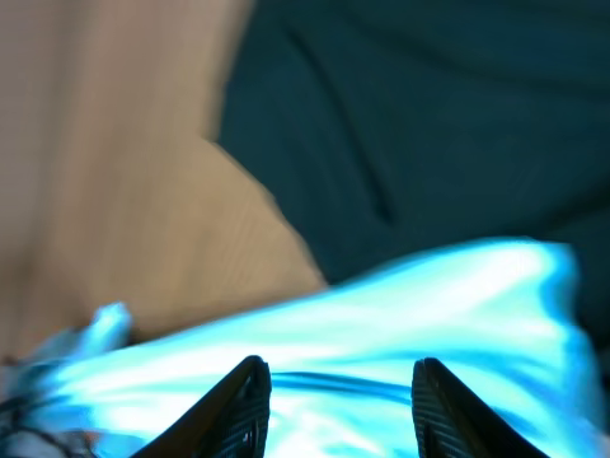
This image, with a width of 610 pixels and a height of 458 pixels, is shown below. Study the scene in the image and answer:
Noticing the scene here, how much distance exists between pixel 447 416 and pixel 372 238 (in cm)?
25.1

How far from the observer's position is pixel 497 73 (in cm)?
24.2

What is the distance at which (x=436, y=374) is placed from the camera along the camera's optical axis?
79mm

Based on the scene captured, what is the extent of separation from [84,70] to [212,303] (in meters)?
0.301

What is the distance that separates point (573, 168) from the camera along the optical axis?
228mm

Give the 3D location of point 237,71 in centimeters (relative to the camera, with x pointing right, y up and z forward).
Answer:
(-5.8, 13.5, 35.8)

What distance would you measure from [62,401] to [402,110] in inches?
20.95

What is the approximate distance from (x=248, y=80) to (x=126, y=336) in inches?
14.63

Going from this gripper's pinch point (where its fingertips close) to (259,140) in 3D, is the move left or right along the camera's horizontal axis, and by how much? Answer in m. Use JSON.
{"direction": "left", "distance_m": 0.046}

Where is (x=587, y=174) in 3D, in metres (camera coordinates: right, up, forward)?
(0.164, 0.031, 0.225)

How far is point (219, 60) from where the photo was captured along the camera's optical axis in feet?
1.204

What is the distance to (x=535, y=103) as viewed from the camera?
234mm

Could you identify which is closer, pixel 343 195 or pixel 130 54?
pixel 343 195

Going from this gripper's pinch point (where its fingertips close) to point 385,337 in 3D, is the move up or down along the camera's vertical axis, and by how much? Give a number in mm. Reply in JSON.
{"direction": "down", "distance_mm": 50}

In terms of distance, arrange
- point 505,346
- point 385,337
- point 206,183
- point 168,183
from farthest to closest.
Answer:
1. point 168,183
2. point 206,183
3. point 385,337
4. point 505,346

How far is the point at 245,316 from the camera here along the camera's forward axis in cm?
41.0

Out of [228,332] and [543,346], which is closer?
[543,346]

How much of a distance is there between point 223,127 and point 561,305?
305mm

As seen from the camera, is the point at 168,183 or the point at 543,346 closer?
the point at 543,346

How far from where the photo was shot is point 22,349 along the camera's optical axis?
74.3 centimetres

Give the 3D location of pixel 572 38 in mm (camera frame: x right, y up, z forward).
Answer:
(150, 107, 217)

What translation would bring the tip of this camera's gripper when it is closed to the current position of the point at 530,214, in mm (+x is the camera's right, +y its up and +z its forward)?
(134, 44, 152)

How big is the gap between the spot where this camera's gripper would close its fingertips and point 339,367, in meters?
0.262

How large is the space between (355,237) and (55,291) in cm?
51.5

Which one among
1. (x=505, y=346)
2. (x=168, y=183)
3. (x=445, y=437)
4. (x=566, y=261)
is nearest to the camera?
(x=445, y=437)

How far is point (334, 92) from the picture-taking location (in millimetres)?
309

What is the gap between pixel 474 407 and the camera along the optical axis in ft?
0.215
